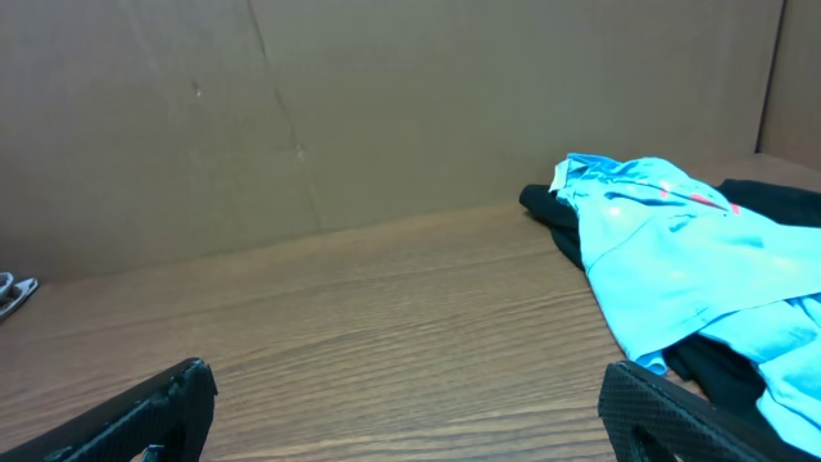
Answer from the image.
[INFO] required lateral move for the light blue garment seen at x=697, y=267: right
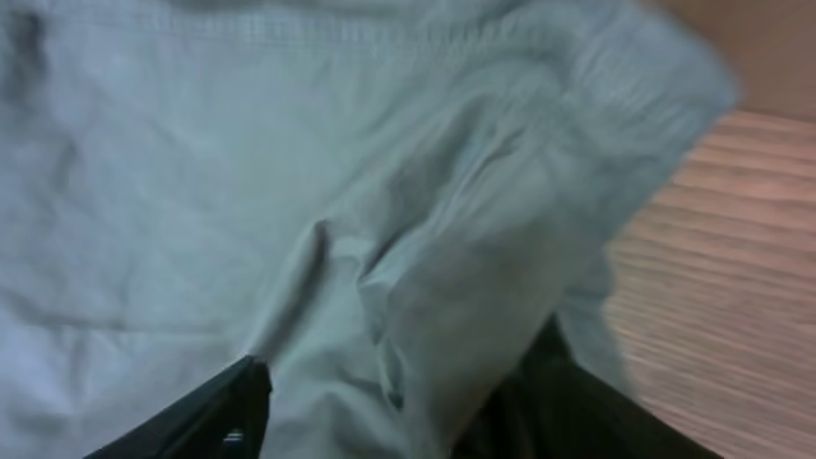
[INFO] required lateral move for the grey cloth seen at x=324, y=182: left
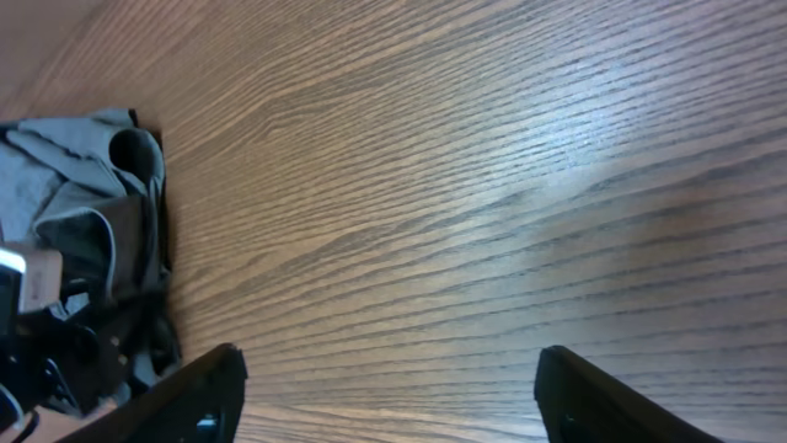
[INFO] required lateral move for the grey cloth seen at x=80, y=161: left
